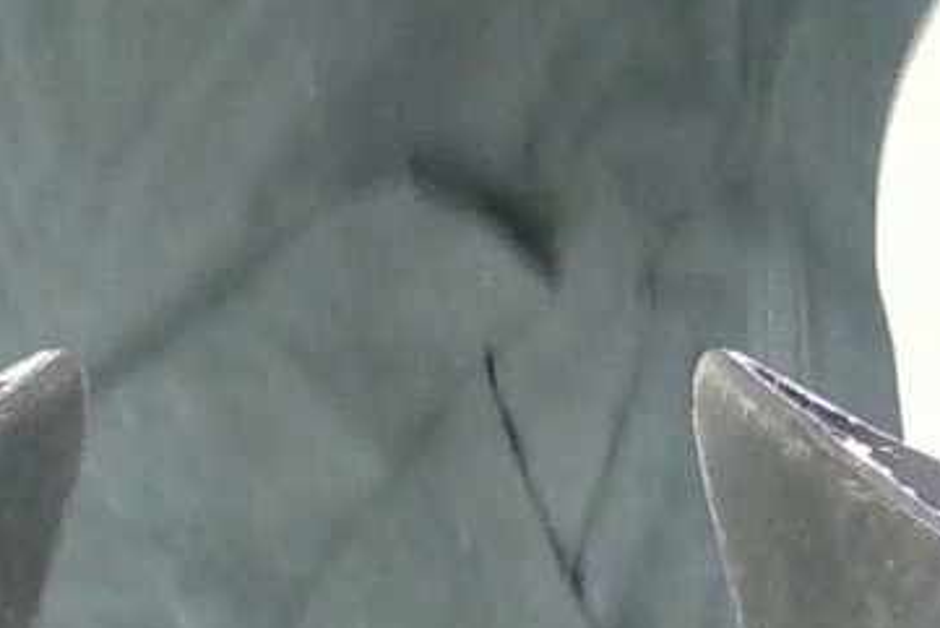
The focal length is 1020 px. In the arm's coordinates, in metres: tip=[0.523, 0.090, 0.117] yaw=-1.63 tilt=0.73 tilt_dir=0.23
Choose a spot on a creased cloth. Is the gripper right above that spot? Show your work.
Creased cloth: at (363, 384)
Spot straight below the gripper: (490, 255)
Offset right in the picture: about -0.030 m
Offset up in the picture: about -0.034 m
Picture right, in the arm's axes = (cos(yaw), sin(yaw)) = (cos(-1.63), sin(-1.63)) = (-0.059, -0.998)
Picture up, in the arm's axes = (-sin(yaw), cos(yaw)) = (0.998, -0.059)
Move = offset right * picture right + offset up * picture up = -0.030 * (-0.059, -0.998) + (-0.034) * (0.998, -0.059) = (-0.032, 0.032) m
New position = tip + move = (0.523, 0.090) + (-0.032, 0.032) = (0.491, 0.122) m
Distance to move = sqrt((-0.032)^2 + 0.032^2) = 0.045 m
Lined up (within 0.02 m)? 0.045 >= 0.02, so no
